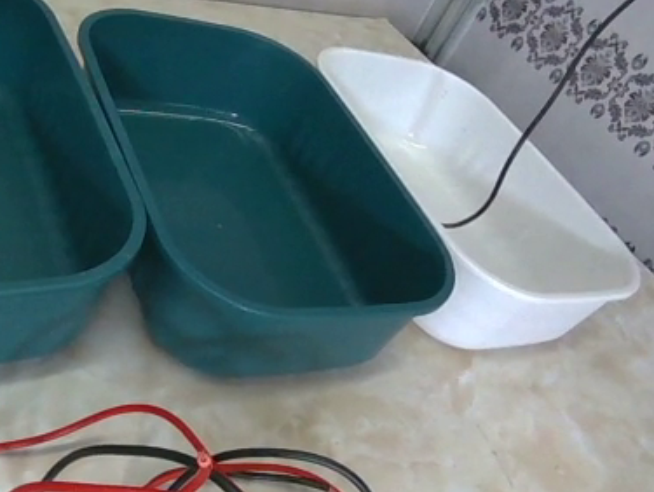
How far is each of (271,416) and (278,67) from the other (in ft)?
0.821

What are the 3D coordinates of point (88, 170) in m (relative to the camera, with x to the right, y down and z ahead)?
(-0.114, -0.037, 0.322)

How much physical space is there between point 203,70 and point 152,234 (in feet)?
0.684

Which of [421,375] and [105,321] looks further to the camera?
[421,375]

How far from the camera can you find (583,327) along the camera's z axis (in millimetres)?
514

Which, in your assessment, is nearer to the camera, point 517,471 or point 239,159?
point 517,471

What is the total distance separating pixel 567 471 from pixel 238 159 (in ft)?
0.906

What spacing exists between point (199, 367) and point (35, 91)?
0.625ft

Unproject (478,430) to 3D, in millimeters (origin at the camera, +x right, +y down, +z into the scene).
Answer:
(83, 101, 385)

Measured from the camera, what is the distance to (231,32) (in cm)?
45.4

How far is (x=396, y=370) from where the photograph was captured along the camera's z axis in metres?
0.390

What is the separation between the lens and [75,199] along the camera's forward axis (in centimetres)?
33.2

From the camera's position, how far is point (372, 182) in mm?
416

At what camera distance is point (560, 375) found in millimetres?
457

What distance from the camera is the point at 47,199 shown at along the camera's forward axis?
0.352 meters

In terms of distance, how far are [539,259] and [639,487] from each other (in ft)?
0.558

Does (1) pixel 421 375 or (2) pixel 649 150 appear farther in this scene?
(2) pixel 649 150

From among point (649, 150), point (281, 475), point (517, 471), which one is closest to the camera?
point (281, 475)

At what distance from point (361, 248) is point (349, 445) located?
127mm

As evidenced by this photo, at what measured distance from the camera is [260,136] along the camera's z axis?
489 mm

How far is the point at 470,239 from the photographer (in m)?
0.530

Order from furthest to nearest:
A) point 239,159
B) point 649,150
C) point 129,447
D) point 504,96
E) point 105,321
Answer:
point 504,96 → point 649,150 → point 239,159 → point 105,321 → point 129,447

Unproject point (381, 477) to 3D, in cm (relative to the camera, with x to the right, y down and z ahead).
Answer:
(2.6, 11.1, 32.8)
